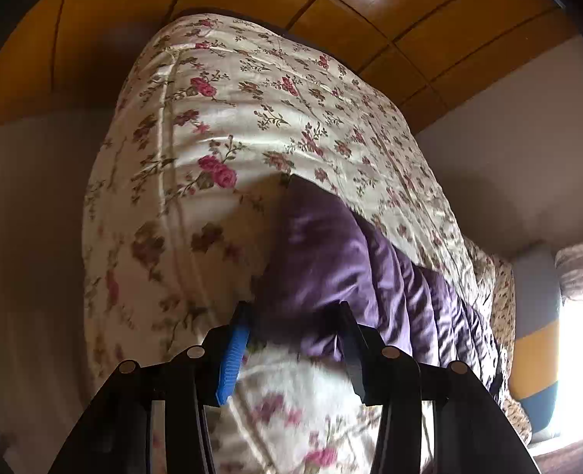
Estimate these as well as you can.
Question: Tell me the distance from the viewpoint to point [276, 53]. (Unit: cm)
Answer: 28.2

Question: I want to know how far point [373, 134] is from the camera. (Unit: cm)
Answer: 34.3

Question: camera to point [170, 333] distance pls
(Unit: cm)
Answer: 10.9

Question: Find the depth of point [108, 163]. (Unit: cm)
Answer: 13.6

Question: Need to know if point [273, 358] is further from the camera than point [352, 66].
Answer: No.

